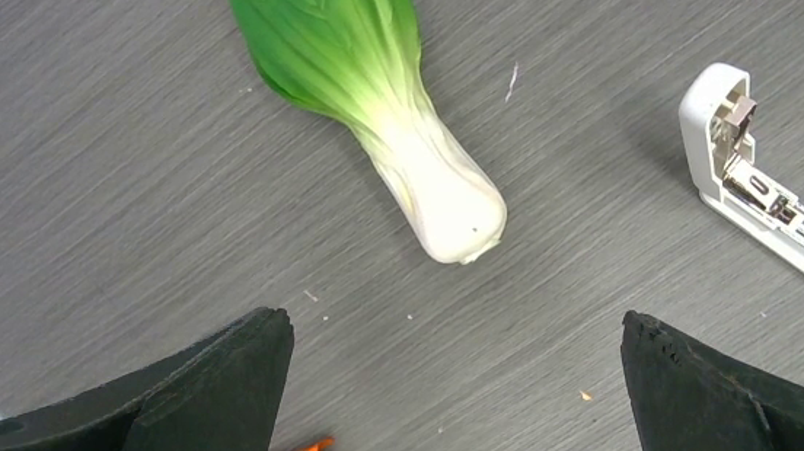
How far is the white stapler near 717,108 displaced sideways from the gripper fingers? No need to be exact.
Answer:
10 centimeters right
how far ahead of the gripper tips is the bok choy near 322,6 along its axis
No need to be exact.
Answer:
22 centimeters
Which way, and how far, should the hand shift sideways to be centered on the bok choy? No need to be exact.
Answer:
7 centimeters left
